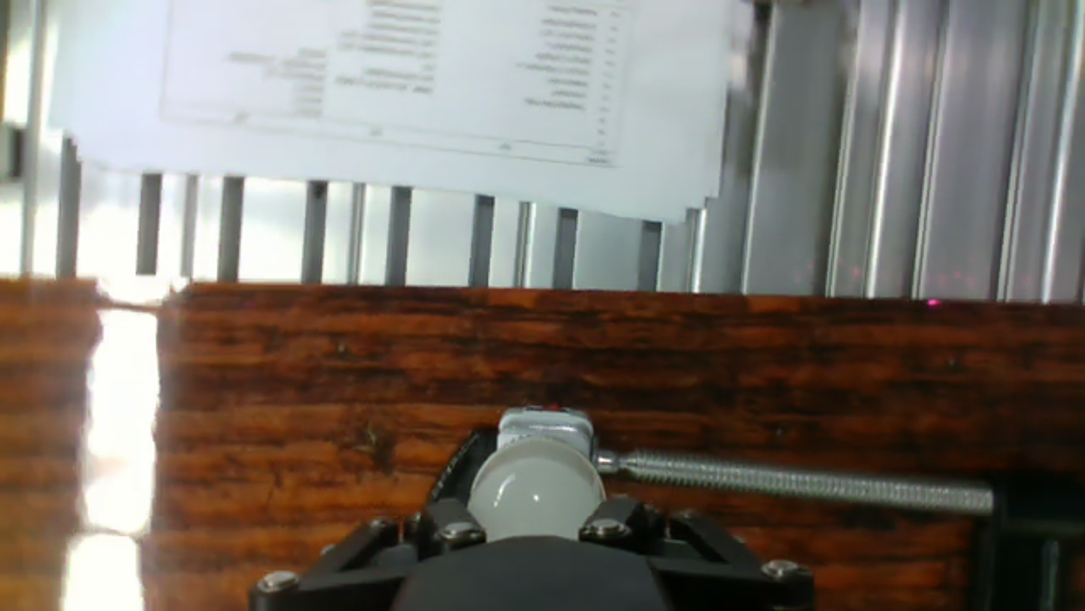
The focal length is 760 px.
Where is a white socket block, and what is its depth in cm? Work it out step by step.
Location: (546, 421)
Endpoints: (499, 425), (593, 435)
Span in the image = √((593 − 499)² + (435 − 425)²) = 95 px
Actual span ≈ 4.2 cm
Depth = focal length × actual span ÷ span in the image = 760 × 4.2 ÷ 95 = 33.6 cm
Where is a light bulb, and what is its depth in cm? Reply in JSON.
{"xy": [534, 481], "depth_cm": 24.5}
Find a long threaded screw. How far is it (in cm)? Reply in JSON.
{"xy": [797, 484], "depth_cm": 33.9}
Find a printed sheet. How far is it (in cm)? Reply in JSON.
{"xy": [407, 85], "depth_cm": 35.5}
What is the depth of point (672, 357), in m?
0.357
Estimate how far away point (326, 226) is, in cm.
36.2
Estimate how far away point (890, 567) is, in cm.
35.7
